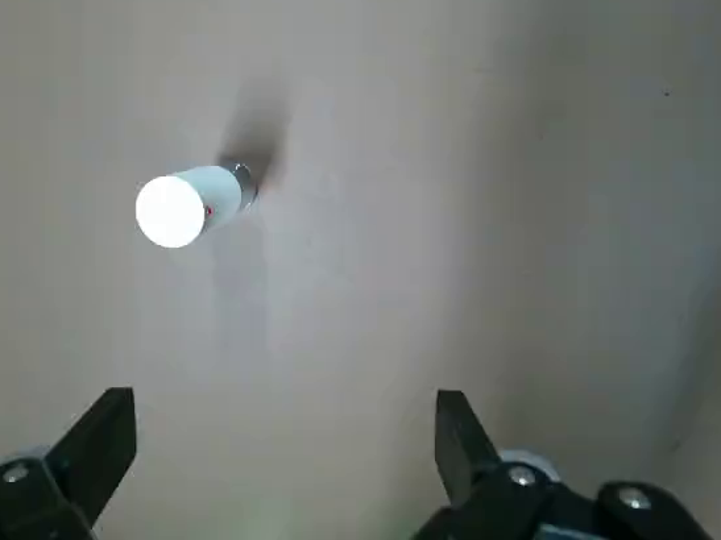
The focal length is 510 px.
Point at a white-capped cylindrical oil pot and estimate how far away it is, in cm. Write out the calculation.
Position in the image: (189, 203)
Endpoints: (185, 170), (205, 230)
Size in the image = √((205 - 185)² + (230 - 170)²) = 63 px
True size ≈ 5.5 cm
Distance from the camera = focal length · true size / size in the image = 510 · 5.5 / 63 = 44.5 cm
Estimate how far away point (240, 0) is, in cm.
54.8
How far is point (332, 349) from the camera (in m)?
0.613
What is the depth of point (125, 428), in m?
0.139
